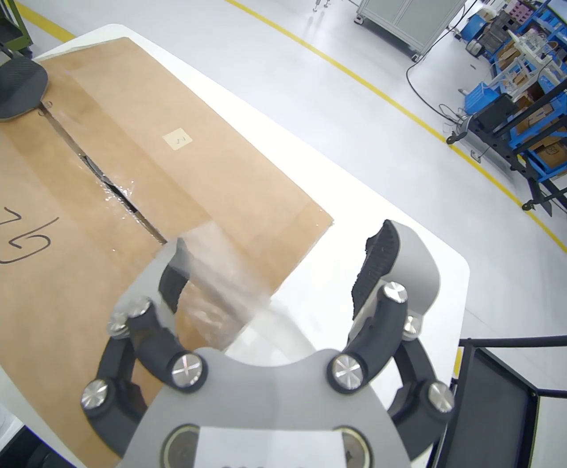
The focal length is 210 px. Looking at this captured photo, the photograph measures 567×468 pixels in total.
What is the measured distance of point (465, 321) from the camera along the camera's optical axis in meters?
1.123

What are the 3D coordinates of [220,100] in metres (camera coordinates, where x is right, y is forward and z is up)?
(-0.116, 0.434, 0.267)

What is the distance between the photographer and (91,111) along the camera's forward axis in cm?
17.2

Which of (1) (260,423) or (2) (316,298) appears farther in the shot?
(2) (316,298)

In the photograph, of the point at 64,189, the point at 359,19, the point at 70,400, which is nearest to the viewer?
the point at 70,400

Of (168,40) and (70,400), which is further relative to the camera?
(168,40)

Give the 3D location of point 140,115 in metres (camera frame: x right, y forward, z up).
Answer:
(-0.122, 0.185, 0.102)

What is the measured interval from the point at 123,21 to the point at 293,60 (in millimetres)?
1318

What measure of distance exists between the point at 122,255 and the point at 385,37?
145.28 inches

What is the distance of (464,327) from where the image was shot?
43.65 inches

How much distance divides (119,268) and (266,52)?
6.965 ft

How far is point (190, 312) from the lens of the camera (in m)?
0.137

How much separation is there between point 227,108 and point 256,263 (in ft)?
1.295

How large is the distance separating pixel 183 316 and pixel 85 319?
0.189 ft

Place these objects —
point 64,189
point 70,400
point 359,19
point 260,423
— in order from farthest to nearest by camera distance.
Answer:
point 359,19 > point 64,189 > point 70,400 > point 260,423

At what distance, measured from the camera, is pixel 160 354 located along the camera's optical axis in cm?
6.3

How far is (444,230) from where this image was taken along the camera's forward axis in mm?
1363

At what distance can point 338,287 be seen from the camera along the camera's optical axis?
1.148 ft

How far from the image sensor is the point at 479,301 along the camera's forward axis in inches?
47.51

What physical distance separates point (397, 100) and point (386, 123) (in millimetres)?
436

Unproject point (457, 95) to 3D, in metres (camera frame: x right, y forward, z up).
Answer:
(2.247, 2.375, 1.631)

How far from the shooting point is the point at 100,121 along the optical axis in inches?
6.71
